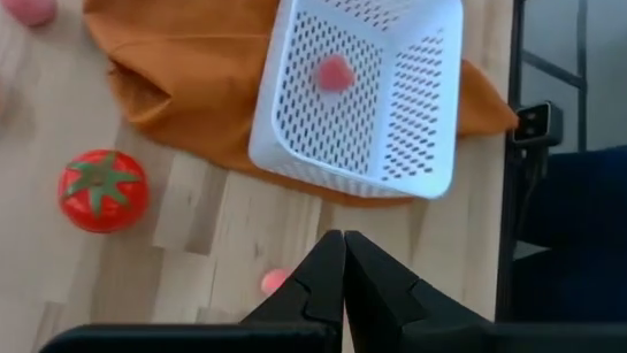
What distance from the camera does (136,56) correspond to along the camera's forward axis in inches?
10.28

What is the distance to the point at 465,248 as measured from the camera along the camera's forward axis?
406 millimetres

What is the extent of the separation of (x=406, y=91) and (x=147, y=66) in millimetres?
227

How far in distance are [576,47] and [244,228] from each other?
2497 mm

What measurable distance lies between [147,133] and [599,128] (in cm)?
252.6

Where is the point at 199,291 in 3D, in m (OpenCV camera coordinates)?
(-0.089, 0.090, 0.290)

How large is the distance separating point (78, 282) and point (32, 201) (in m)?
0.064

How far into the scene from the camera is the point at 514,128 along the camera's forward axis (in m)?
0.444

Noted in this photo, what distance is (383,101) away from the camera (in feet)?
1.241

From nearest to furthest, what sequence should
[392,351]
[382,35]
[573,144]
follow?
[392,351]
[382,35]
[573,144]

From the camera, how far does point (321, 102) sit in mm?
346

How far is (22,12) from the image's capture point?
25.5 centimetres

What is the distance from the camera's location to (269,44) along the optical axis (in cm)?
32.9

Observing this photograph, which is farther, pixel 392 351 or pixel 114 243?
pixel 114 243

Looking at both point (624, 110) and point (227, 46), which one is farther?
point (624, 110)

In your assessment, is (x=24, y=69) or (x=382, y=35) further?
(x=382, y=35)

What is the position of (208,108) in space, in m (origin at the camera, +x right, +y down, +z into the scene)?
(-0.081, -0.052, 0.290)

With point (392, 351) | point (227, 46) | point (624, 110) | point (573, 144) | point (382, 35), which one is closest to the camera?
point (392, 351)

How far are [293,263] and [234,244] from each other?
2.19 inches

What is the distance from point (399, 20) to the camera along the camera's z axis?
1.200ft

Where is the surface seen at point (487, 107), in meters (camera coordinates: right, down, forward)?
(0.185, -0.074, 0.397)

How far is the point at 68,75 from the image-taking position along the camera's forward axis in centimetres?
27.4

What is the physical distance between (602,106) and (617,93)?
0.202 metres
